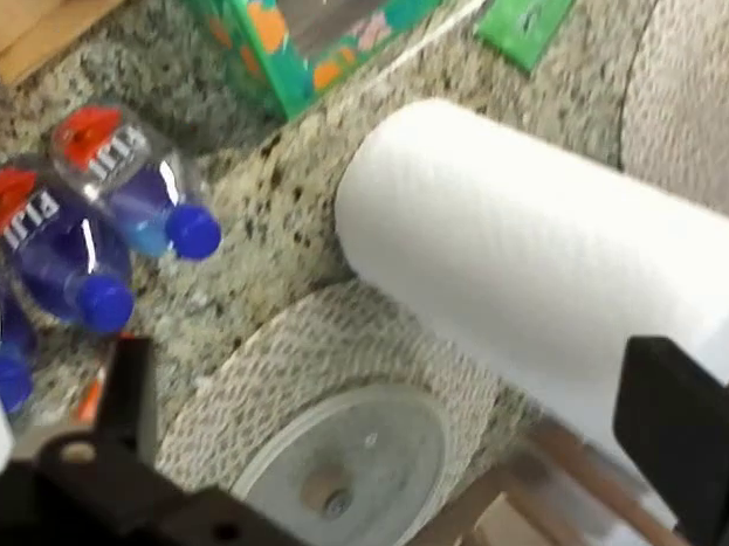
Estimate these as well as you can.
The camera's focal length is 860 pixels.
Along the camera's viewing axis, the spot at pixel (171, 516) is 0.091 m out.
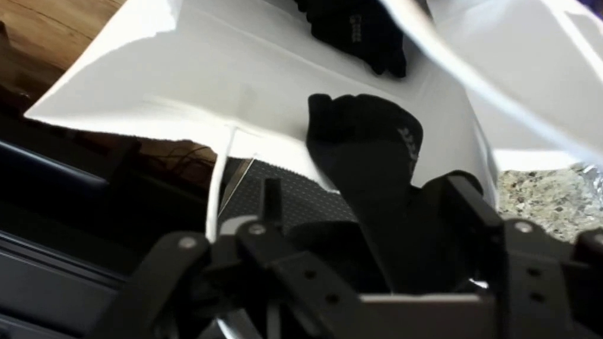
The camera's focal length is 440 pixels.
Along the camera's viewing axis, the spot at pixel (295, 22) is 0.393 m out.
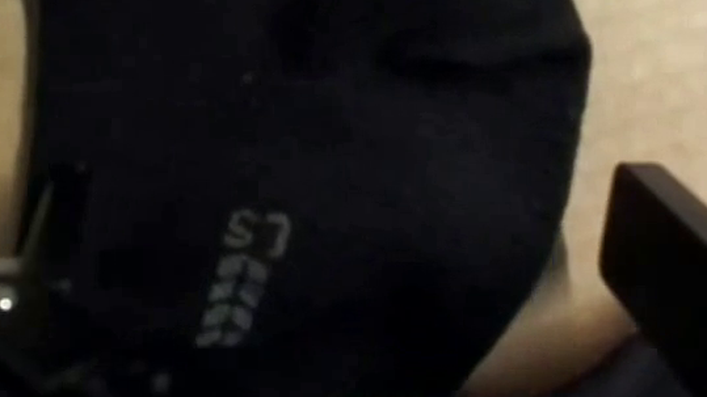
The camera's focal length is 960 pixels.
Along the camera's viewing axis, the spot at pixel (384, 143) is 0.158 m out.
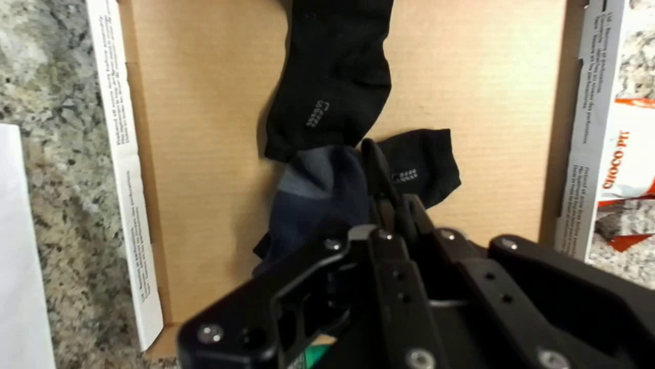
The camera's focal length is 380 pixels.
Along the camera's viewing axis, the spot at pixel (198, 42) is 0.299 m out.
